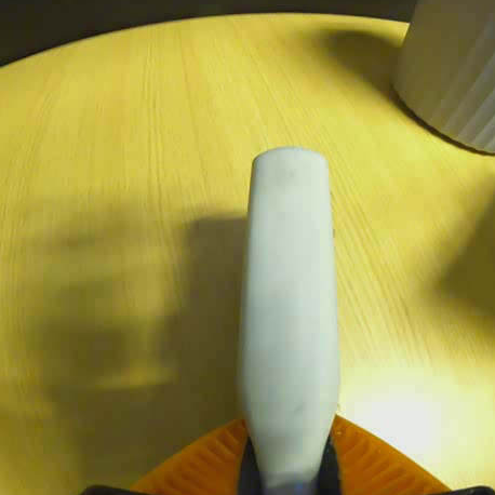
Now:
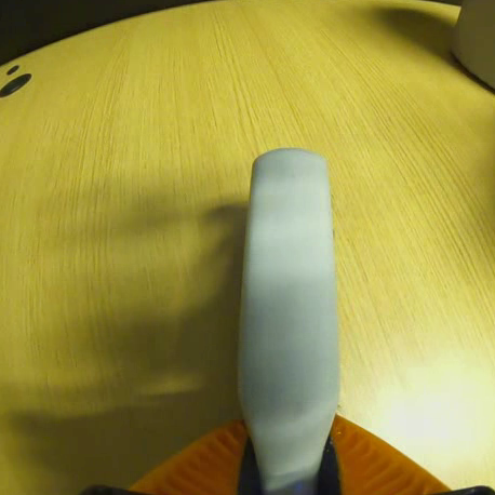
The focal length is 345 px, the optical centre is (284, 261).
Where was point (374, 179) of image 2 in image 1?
hidden
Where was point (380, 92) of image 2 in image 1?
[300, 134]
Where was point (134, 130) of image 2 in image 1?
[52, 180]
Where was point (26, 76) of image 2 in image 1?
out of view
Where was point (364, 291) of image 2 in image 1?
hidden
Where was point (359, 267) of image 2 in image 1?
hidden
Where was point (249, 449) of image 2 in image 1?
on the gripper
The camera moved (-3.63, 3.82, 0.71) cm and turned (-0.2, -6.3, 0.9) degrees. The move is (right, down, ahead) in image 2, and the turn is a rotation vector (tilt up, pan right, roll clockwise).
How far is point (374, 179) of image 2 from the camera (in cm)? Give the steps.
Match in image 1: hidden, so can't triangulate
Estimated depth: about 18.8 cm
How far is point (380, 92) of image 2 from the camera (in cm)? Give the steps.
Match in image 1: (300, 134)
Lens distortion: too large to triangulate
Estimated depth: about 22.0 cm
